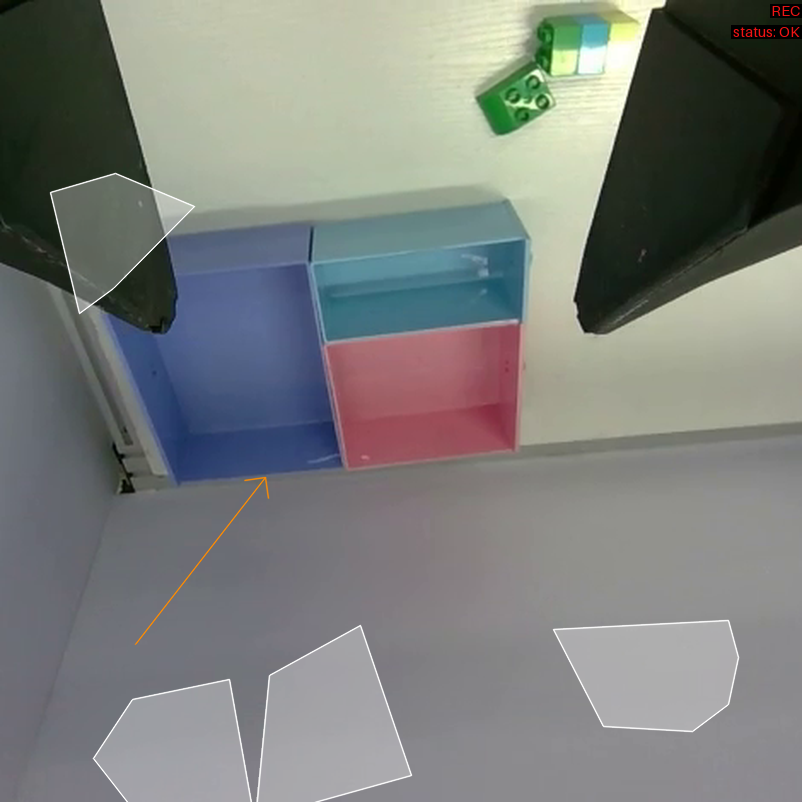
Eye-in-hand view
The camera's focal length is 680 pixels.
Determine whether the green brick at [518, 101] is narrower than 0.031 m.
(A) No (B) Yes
A
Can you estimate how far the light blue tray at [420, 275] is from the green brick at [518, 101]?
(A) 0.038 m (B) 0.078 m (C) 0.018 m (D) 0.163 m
D
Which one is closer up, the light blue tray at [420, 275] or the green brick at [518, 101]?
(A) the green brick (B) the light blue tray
A
